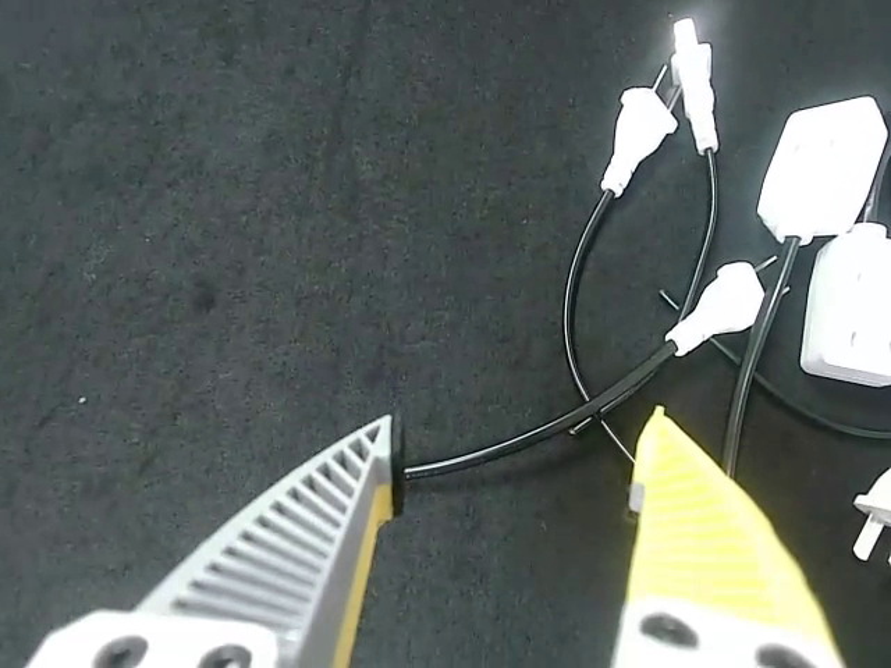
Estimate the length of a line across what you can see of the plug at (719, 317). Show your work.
Actual size ≈ 3.4 cm
Opposite edges: (693, 350), (755, 272)
Apparent size = √((755 − 693)² + (350 − 272)²) = 100 px
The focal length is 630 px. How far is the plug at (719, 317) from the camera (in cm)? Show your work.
Distance = focal length × actual size / apparent size = 630 × 3.4 / 100 = 21.4 cm
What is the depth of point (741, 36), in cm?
25.6
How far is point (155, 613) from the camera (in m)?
0.079
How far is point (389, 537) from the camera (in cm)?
21.2
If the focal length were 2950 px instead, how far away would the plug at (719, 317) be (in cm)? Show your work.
Distance = focal length × actual size / apparent size = 2950 × 3.4 / 100 = 100.3 cm
